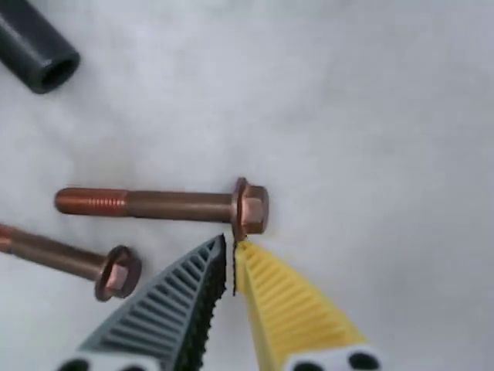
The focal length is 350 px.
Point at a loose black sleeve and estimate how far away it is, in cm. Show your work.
Pixel: (38, 54)
Endpoints: (6, 67), (50, 24)
Apparent size = √((50 - 6)² + (67 - 24)²) = 62 px
Physical size ≈ 2.1 cm
Depth = focal length × physical size / apparent size = 350 × 2.1 / 62 = 11.9 cm
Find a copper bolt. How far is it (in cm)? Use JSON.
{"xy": [158, 204], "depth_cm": 14.1}
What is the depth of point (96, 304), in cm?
17.5
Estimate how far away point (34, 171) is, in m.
0.148
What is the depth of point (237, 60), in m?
0.124
